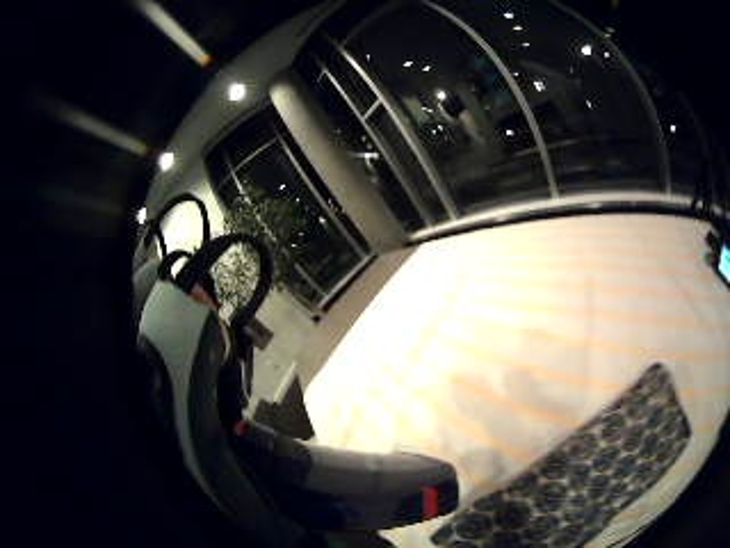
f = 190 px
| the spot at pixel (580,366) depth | 212 millimetres. |
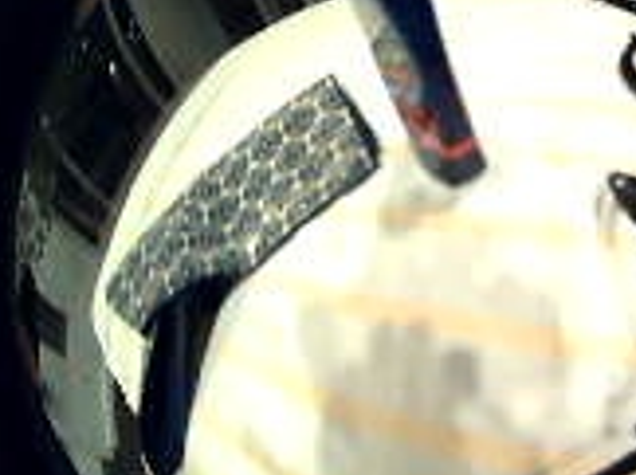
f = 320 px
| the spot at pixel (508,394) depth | 135 millimetres. |
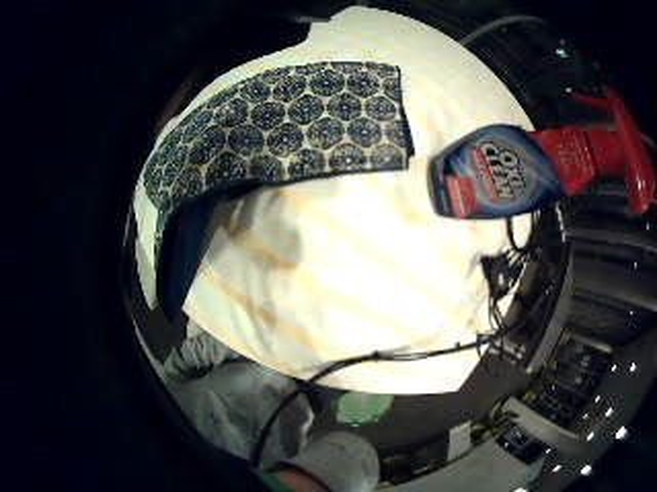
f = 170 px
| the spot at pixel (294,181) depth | 157 millimetres. |
